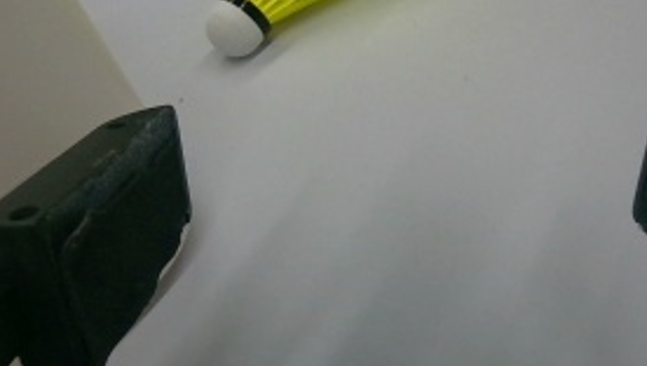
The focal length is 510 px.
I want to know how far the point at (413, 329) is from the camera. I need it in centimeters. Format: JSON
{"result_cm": 14}
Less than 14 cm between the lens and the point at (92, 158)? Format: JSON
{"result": true}
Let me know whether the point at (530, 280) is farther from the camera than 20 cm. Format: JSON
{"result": false}
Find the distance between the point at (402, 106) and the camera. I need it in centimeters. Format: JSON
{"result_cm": 19}
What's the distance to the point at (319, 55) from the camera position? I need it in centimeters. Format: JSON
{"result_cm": 23}
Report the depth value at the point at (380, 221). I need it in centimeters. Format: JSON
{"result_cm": 16}
